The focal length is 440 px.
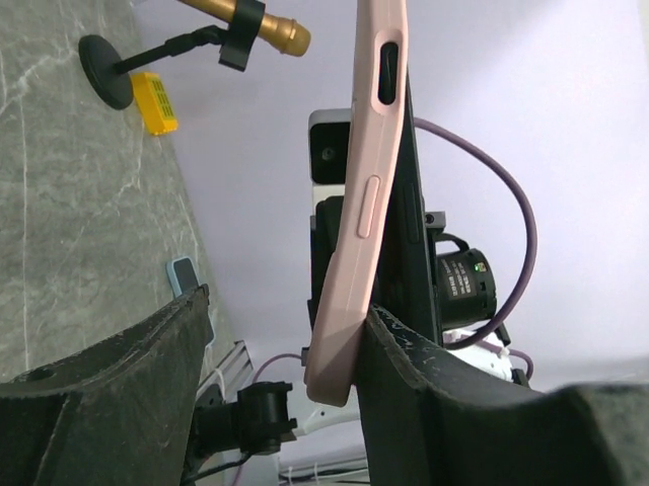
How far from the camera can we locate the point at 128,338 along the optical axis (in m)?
0.094

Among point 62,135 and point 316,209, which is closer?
point 316,209

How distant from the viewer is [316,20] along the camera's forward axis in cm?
82.1

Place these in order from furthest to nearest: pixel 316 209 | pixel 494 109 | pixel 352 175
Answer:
pixel 494 109
pixel 316 209
pixel 352 175

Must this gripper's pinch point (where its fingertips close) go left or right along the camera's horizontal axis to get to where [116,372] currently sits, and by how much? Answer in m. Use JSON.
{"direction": "left", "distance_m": 0.022}

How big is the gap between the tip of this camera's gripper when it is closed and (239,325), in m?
0.776

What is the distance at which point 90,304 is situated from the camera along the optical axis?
0.468 m

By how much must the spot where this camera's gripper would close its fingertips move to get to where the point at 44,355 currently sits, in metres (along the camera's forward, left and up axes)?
(0.237, 0.244, -0.086)

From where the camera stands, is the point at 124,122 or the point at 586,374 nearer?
the point at 124,122

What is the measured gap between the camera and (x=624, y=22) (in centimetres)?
80.6

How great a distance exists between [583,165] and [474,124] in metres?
0.219

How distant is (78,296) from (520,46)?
82.7cm

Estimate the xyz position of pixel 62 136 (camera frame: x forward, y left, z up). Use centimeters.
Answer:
(50.1, 31.3, 12.8)

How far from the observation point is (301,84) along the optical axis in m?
0.834

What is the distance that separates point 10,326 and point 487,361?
1.532 ft

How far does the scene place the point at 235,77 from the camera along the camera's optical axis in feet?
2.755

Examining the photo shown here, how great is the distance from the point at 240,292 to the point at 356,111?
0.788m

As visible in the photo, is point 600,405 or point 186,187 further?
point 186,187

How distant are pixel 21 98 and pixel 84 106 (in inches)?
4.61

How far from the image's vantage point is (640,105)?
82.8 centimetres

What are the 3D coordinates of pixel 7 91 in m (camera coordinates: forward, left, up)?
(0.430, 0.328, 0.157)

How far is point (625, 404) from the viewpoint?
0.115ft

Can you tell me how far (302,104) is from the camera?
2.746ft

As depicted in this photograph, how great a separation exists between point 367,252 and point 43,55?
1.868 feet

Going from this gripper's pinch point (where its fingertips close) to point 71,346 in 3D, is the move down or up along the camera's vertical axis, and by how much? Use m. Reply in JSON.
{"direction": "down", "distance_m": 0.086}

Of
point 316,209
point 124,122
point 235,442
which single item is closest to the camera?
point 316,209

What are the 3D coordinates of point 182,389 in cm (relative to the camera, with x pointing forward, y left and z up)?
(11.2, 3.7, -3.8)
